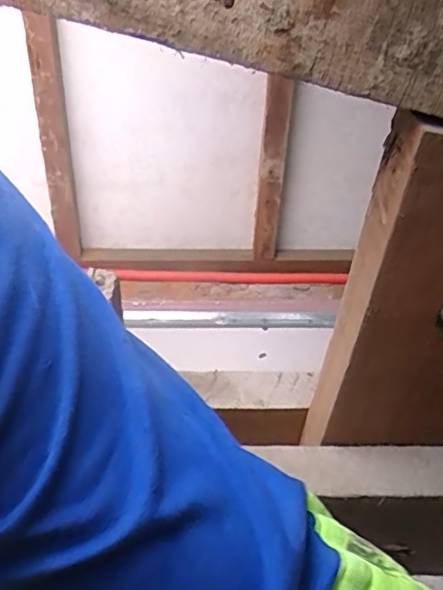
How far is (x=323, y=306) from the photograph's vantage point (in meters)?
1.269

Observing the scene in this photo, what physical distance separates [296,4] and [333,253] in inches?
43.10

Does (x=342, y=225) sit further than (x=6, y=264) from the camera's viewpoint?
Yes

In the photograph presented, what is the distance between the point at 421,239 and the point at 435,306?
5.3 cm

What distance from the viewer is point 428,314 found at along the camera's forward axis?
35.5 centimetres

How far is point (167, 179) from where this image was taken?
1.188 m

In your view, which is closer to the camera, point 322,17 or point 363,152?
point 322,17

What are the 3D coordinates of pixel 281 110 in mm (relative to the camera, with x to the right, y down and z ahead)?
(113, -346, 1054)

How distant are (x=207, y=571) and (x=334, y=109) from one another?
0.943 metres

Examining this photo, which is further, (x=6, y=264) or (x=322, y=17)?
(x=322, y=17)

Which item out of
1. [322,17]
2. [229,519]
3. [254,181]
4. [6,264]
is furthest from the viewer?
[254,181]

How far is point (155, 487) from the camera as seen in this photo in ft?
0.543

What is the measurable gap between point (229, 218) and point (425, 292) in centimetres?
91.5

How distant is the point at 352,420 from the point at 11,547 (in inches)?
12.27

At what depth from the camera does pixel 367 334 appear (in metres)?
0.373

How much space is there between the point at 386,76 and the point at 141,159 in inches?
38.44

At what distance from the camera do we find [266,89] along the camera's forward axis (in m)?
1.034

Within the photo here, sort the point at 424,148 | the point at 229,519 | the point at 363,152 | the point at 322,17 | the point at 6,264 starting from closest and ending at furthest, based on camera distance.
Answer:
1. the point at 6,264
2. the point at 229,519
3. the point at 322,17
4. the point at 424,148
5. the point at 363,152

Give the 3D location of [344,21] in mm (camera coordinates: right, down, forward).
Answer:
(53, -118, 241)

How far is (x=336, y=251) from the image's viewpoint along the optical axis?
4.270 feet

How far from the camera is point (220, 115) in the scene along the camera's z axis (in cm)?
111.2

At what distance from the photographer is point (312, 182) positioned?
1.222m

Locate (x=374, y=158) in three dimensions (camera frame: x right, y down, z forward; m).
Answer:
(0.274, -0.245, 1.014)
